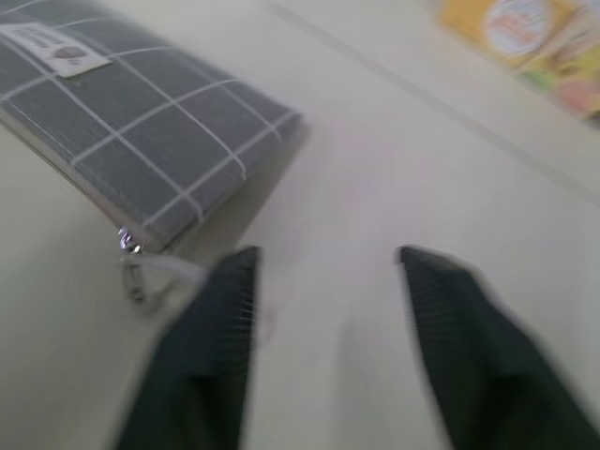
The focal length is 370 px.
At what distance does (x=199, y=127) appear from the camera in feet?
0.51

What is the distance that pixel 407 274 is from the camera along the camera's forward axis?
0.315 feet

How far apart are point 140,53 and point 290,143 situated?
0.09 meters

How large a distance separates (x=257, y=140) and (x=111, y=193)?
0.07m

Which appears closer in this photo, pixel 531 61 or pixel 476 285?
pixel 476 285

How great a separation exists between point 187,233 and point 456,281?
0.298ft

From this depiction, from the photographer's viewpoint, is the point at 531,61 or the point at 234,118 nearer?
the point at 234,118

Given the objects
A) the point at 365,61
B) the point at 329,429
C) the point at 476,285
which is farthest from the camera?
the point at 365,61

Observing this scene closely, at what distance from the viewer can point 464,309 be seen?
0.07 meters

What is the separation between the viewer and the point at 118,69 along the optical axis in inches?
6.24

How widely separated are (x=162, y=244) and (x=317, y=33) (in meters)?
0.22

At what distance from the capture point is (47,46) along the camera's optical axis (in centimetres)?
15.2

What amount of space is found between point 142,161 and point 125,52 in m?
0.07

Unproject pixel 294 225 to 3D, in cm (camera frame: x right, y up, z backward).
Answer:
(0.0, 0.0, -17.7)

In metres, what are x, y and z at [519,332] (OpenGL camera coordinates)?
(0.040, -0.019, -0.066)

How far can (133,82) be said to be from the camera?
0.517 ft

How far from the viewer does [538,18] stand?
0.30m

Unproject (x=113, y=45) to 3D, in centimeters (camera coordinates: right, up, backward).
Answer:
(-8.4, 8.3, -17.0)

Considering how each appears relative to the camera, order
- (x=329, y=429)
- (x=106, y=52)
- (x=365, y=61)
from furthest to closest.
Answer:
1. (x=365, y=61)
2. (x=106, y=52)
3. (x=329, y=429)

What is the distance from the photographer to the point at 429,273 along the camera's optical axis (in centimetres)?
8.3

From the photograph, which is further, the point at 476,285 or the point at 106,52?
the point at 106,52

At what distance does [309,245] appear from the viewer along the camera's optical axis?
172 millimetres

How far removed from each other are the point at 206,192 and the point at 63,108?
61 millimetres
